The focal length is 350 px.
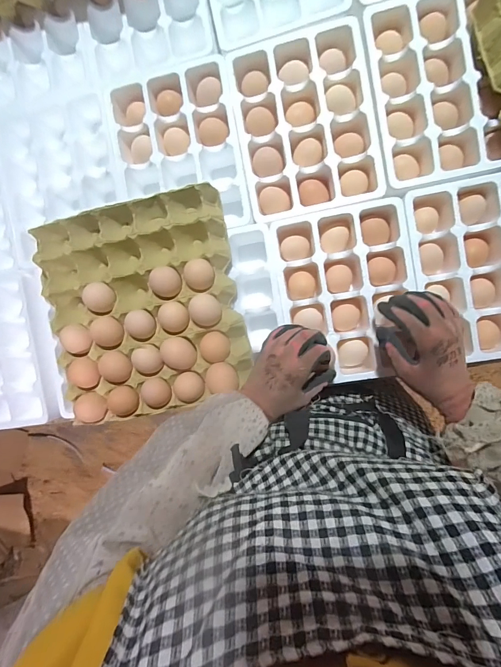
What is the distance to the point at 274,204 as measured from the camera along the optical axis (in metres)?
0.515

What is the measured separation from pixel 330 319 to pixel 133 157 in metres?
0.396

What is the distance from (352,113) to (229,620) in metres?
0.571

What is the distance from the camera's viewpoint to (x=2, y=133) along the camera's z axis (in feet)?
1.754

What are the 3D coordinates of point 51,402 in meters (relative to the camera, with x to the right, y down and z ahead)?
(-0.311, 0.108, 0.544)

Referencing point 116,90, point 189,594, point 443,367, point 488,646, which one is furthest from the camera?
point 116,90

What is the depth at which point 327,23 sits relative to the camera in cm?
47.2

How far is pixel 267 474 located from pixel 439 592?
0.523ft

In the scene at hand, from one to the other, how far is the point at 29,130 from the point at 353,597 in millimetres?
692

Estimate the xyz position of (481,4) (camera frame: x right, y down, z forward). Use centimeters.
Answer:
(28.8, -41.1, 43.2)

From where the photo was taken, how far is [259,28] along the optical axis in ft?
1.589

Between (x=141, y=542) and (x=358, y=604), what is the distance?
20.2 cm

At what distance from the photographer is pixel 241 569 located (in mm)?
195

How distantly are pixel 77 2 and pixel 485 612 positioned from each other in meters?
0.812

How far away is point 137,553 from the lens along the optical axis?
0.282m

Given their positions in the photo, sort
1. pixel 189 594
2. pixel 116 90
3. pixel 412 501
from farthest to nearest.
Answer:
1. pixel 116 90
2. pixel 412 501
3. pixel 189 594

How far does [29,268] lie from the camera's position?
547mm

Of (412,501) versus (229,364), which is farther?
(229,364)

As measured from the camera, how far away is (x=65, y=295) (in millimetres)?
501

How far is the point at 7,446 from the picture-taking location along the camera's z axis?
58.49 inches

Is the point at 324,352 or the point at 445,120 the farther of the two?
the point at 445,120

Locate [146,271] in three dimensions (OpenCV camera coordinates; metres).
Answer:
(-0.142, -0.084, 0.473)

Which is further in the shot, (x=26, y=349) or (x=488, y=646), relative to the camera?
(x=26, y=349)
